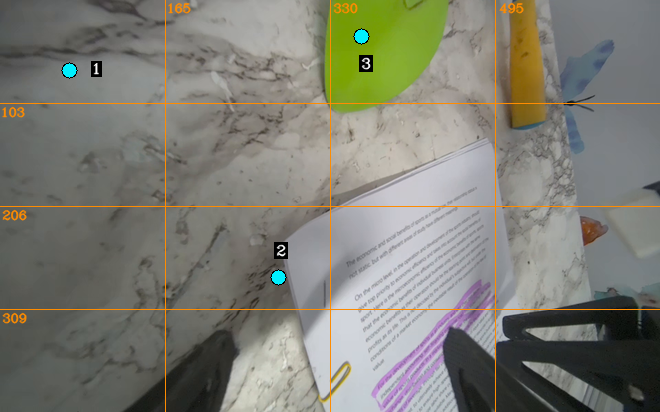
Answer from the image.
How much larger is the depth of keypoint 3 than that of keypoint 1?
~0.041 metres.
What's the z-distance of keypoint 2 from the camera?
~0.110 metres.
